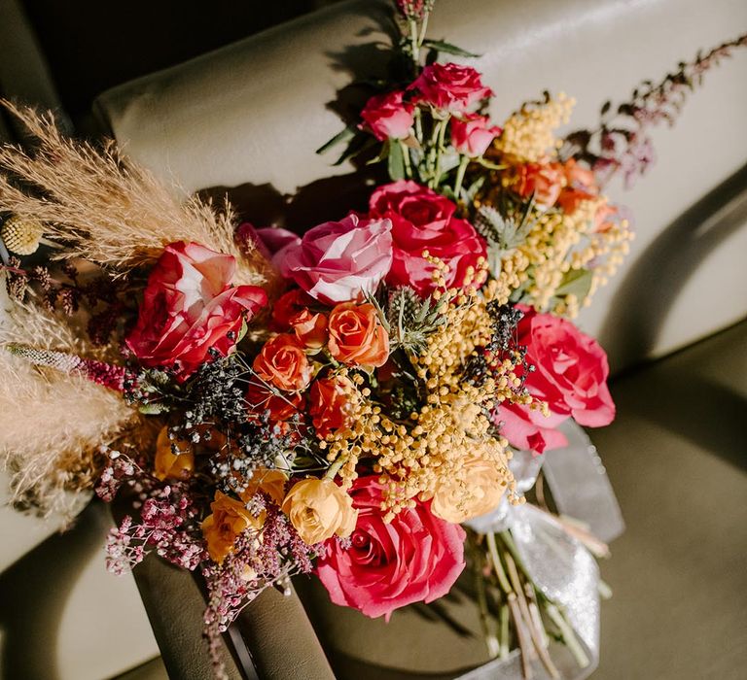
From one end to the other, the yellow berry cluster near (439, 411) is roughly 14.9 cm.
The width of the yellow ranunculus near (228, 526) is 3.8 cm.
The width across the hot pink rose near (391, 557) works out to 9.4 cm.
